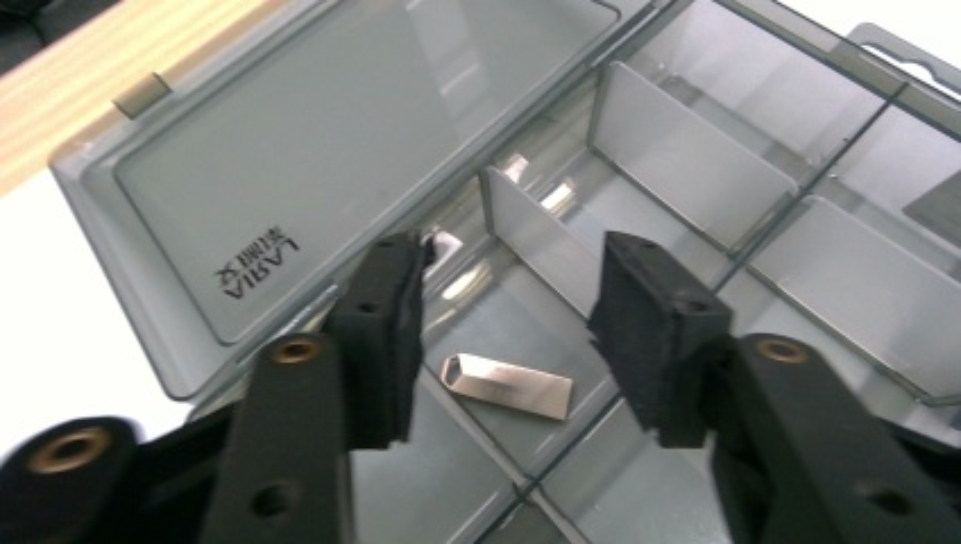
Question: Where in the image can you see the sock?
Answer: No sock in this image.

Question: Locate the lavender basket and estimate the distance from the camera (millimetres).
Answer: No lavender basket visible.

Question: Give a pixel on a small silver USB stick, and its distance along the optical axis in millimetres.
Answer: 506,386, 144 mm

